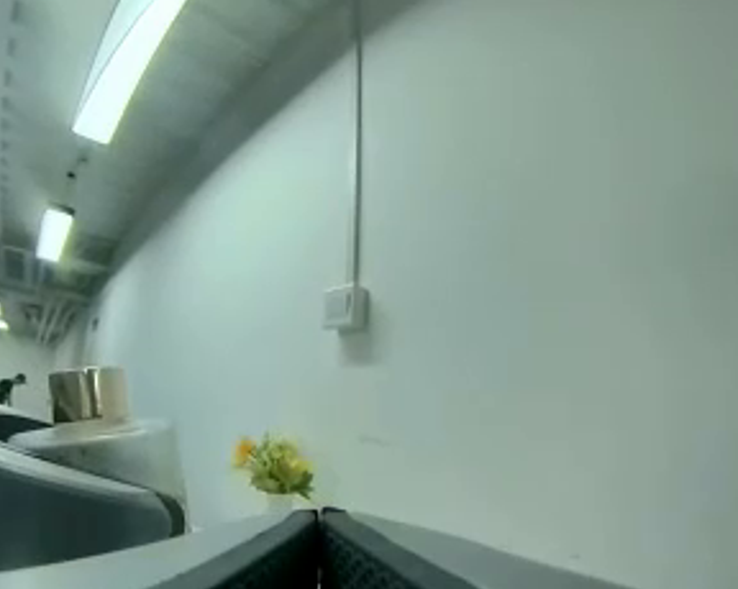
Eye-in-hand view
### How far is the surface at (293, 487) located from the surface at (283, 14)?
As the crow flies, the surface at (293, 487) to the surface at (283, 14) is 1.64 m.

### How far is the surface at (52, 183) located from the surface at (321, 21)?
As the crow flies, the surface at (52, 183) to the surface at (321, 21) is 2.30 m.

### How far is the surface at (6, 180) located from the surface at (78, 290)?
As the crow flies, the surface at (6, 180) to the surface at (78, 290) is 1.66 m.

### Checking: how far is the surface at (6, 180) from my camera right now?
In camera coordinates, the surface at (6, 180) has a depth of 2.10 m.

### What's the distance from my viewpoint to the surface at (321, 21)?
Looking through the camera, the surface at (321, 21) is about 1.29 m away.

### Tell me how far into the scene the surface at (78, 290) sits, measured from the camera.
The surface at (78, 290) lies at roughly 3.48 m from the camera.

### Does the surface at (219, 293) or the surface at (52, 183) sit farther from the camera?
Looking at the surface at (219, 293) and the surface at (52, 183), the one further back is the surface at (52, 183).

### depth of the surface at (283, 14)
Measured from the camera, the surface at (283, 14) is 1.34 m away.

